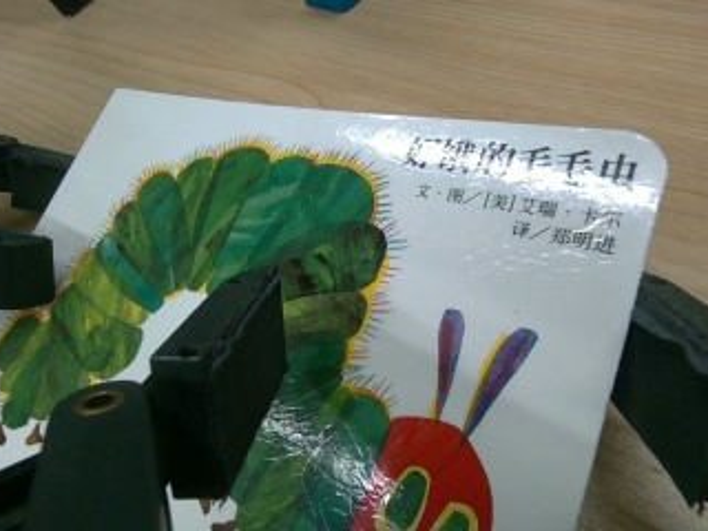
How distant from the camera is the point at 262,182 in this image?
0.386 ft

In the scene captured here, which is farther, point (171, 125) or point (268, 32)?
point (268, 32)

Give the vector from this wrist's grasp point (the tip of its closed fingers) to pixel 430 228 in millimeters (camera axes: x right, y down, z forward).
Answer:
(-4, -13, -19)

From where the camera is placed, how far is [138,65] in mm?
262

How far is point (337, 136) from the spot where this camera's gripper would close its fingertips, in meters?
0.04

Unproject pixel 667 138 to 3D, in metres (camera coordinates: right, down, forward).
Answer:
(0.096, -0.039, 0.139)

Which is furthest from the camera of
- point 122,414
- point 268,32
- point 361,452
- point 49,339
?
point 268,32

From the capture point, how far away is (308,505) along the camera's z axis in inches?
3.27

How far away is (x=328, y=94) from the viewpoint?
0.20 meters

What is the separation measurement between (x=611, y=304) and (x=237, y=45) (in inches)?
8.87

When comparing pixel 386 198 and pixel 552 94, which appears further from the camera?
pixel 552 94

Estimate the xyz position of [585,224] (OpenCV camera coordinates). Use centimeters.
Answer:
(4.0, -0.7, 8.0)

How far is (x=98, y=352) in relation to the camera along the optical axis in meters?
0.13

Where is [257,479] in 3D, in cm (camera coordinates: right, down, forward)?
(-1.7, 3.9, 8.8)

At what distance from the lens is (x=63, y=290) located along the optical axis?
0.15 m

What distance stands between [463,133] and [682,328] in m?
0.05

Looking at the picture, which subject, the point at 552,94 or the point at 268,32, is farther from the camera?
the point at 268,32

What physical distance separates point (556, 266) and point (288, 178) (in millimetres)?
63

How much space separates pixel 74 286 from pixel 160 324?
5.3 centimetres

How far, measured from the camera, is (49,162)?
0.608 ft

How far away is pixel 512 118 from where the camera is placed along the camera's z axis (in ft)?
0.53

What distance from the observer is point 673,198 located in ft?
0.42

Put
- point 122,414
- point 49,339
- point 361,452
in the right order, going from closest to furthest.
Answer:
1. point 122,414
2. point 361,452
3. point 49,339

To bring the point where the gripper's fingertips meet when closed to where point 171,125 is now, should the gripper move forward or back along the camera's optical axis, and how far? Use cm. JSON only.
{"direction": "forward", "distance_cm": 4.1}

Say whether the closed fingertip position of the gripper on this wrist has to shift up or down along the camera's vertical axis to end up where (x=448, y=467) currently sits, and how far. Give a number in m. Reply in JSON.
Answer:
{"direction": "down", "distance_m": 0.027}

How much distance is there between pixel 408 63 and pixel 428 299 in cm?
13.9
